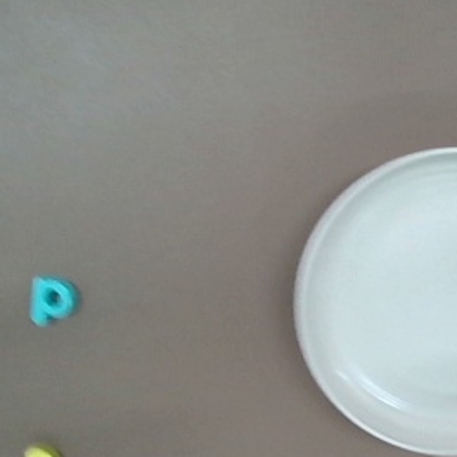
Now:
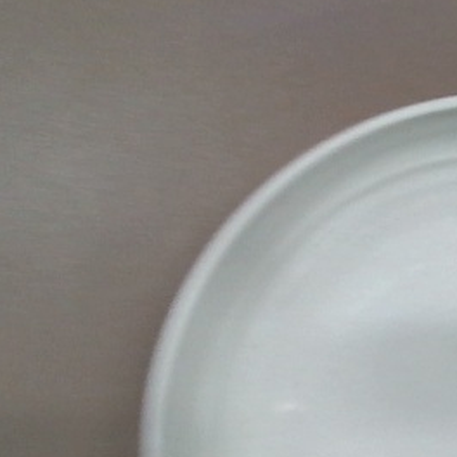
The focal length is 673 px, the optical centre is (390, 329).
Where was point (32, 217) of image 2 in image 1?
[235, 193]
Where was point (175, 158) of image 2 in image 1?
[304, 165]
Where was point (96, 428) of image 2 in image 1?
[265, 294]
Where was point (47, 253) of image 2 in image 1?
[242, 210]
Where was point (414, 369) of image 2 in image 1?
[417, 268]
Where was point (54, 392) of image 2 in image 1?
[245, 276]
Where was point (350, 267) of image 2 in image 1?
[387, 220]
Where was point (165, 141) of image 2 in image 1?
[299, 157]
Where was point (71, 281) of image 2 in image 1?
[254, 224]
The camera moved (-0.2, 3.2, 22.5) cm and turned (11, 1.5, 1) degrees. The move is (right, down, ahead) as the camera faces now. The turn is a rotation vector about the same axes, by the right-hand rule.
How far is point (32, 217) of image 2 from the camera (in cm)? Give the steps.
Same point in image 1: (235, 193)
Lens distortion: small
Corrected for the turn = (235, 193) rotated by (-11, -1.5, -1) degrees = (218, 326)
Disparity in x = 218 − 32 = 186 px
Pixels from centre = 218 − 390 = -172 px
Depth = (focal length × move right − pixels from centre × move ahead) ÷ disparity = (673 × (-0.2) − (-172) × 22.5) ÷ 186 = (-134.6 − (-3870)) ÷ 186 = 3735.4 ÷ 186 = 20.1 cm
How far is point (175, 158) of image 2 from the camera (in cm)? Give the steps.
Same point in image 1: (304, 165)
Lens distortion: small
Corrected for the turn = (304, 165) rotated by (-11, -1.5, -1) degrees = (287, 299)
Disparity in y = 299 − 158 = 141 px
Pixels from centre = 299 − 329 = -30 px
Depth = (focal length × move down − pixels from centre × move ahead) ÷ disparity = (673 × 3.2 − (-30) × 22.5) ÷ 141 = (2153.6 − (-675)) ÷ 141 = 2828.6 ÷ 141 = 20.1 cm
